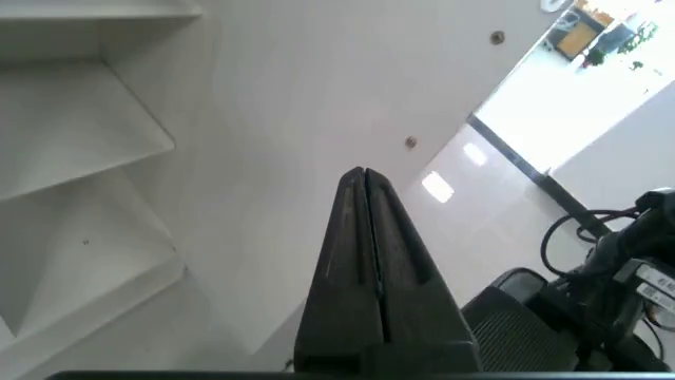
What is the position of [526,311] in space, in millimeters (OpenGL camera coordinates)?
(163, -101, -296)

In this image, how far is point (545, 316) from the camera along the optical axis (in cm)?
31.5

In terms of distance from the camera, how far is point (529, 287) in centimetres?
33.5

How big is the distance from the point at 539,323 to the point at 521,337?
0.024 m

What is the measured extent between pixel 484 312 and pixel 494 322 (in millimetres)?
11

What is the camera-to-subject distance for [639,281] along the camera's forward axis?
28.4 cm

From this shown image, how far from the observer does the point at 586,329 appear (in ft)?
0.968

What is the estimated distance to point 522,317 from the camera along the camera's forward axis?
292mm

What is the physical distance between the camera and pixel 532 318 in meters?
0.292

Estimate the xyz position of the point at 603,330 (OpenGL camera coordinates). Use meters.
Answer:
(0.227, -0.116, -0.291)

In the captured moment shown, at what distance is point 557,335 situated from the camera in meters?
0.292

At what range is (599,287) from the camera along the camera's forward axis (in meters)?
0.309
